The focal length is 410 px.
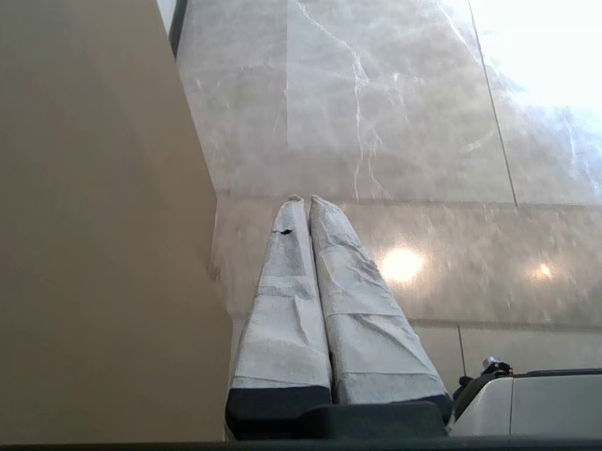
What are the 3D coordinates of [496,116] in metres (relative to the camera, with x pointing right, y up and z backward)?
(0.443, 0.250, -0.969)

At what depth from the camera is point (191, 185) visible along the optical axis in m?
0.572

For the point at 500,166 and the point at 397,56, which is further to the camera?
the point at 397,56

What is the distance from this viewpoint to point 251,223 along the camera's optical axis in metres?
0.823

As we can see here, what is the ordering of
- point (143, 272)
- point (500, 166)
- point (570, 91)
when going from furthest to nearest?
point (570, 91)
point (500, 166)
point (143, 272)

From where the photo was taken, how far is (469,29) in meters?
1.100

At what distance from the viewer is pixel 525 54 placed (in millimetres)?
1061

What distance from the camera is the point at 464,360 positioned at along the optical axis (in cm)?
72.0

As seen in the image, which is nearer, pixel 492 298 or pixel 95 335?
pixel 95 335

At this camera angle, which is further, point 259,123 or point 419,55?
point 419,55

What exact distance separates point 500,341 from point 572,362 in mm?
122

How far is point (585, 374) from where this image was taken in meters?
0.464

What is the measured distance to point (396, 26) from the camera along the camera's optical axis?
43.20 inches

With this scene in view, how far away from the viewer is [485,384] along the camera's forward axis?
465 mm

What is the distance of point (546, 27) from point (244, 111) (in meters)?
0.819

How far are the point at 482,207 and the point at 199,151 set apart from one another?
575 mm

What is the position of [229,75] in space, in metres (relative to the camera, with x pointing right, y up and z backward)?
(-0.179, 0.372, -1.006)

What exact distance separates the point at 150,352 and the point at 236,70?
83.8 cm

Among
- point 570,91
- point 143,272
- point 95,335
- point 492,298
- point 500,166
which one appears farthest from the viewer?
point 570,91

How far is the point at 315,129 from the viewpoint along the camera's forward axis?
937 millimetres

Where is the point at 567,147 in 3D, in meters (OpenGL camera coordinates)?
(0.580, 0.170, -0.935)

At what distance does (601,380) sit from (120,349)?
1.603 ft

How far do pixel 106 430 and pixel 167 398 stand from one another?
132mm
